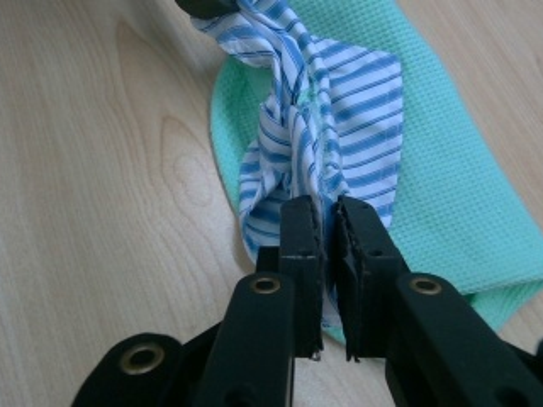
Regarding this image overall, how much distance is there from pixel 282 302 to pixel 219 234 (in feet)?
0.282

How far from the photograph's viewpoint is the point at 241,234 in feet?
0.476

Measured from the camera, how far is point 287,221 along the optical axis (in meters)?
0.087

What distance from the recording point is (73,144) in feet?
0.499

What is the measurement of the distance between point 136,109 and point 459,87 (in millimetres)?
170

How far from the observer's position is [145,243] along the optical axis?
5.59 inches

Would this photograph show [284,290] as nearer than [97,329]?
Yes

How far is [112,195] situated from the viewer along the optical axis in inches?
5.78

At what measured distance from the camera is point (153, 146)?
15.7 centimetres

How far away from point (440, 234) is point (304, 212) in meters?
0.088

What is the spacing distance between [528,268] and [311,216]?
113 millimetres

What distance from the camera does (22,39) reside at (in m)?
0.166

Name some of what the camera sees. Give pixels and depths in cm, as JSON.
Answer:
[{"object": "mint-green waffle-weave cloth", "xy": [452, 185], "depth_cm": 15.6}]

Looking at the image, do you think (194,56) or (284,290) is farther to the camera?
(194,56)

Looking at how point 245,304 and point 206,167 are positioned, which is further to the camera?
point 206,167

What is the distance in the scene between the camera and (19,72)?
160 mm

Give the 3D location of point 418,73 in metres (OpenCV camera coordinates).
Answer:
(0.066, -0.058, 0.162)

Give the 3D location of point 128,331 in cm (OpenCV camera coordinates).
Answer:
(-5.0, 4.4, 13.0)
